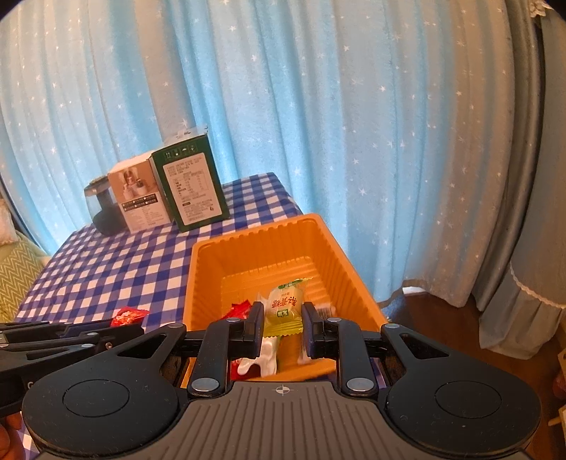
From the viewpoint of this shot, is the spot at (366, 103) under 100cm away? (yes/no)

yes

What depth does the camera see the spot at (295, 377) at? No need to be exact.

The camera is separated from the spot at (295, 377) by 22cm.

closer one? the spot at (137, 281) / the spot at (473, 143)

Depth-wise, of the spot at (137, 281) and the spot at (473, 143), the nearer is the spot at (137, 281).

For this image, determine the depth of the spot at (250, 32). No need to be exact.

The camera's distance to the spot at (250, 32) comes out to 57cm.

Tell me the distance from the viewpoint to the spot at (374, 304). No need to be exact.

The photo places the spot at (374, 304) at a depth of 26cm.

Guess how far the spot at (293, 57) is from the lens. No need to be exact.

Relative to the camera, the spot at (293, 57) sits at a depth of 67cm.

